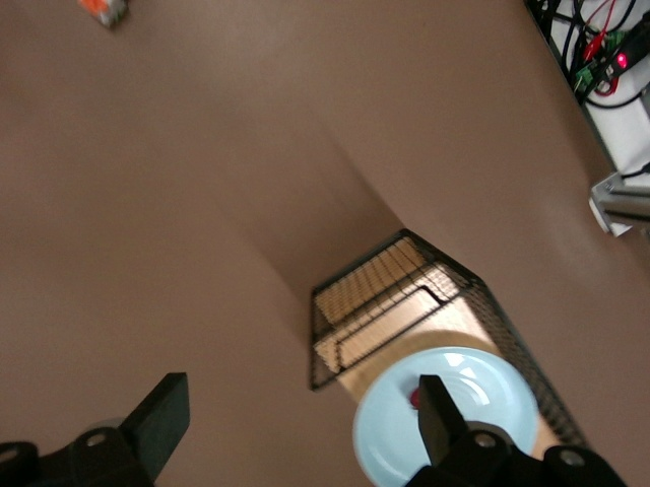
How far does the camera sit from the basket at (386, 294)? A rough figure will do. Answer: 39 cm
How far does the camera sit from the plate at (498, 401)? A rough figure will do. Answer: 41 cm
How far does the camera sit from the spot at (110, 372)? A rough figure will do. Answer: 57 cm
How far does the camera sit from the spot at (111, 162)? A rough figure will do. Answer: 51 cm
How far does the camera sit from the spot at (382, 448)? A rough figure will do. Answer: 41 cm
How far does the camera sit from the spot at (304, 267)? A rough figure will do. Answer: 54 cm
